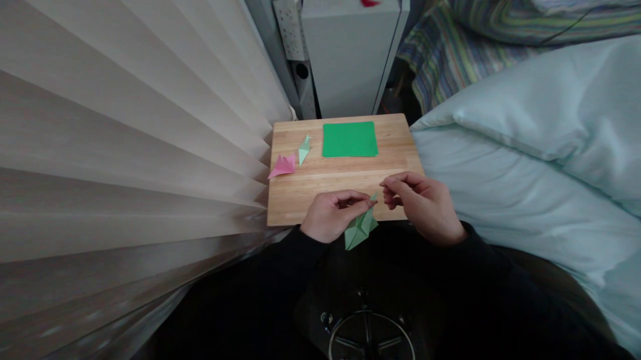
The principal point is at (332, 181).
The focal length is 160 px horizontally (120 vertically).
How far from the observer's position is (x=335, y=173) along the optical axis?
0.418 metres

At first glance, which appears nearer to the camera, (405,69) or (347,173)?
(347,173)

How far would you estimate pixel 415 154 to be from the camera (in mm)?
432

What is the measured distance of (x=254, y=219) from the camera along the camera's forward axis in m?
0.437

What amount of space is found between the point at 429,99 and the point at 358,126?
0.380m

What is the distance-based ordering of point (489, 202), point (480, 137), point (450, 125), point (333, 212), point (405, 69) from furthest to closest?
point (405, 69), point (450, 125), point (480, 137), point (489, 202), point (333, 212)

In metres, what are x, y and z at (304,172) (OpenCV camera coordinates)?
(-0.075, -0.032, 0.424)

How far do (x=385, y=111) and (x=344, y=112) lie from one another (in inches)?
16.38

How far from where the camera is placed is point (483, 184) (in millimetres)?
326

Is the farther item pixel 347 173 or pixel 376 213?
pixel 347 173

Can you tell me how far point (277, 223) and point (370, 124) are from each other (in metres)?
0.440

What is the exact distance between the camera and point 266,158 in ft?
1.552

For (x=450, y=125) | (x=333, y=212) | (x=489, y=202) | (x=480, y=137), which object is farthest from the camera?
(x=450, y=125)

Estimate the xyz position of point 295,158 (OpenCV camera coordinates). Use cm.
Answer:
(-10.2, -8.8, 44.1)

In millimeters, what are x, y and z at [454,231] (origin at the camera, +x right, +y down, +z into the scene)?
(133, 73, 175)

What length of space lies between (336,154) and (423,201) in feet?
0.974

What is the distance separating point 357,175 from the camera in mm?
411

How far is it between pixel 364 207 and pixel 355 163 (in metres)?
0.240

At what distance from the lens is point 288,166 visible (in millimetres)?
412

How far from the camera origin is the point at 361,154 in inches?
17.09

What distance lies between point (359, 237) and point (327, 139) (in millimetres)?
353

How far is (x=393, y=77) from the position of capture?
3.436 feet
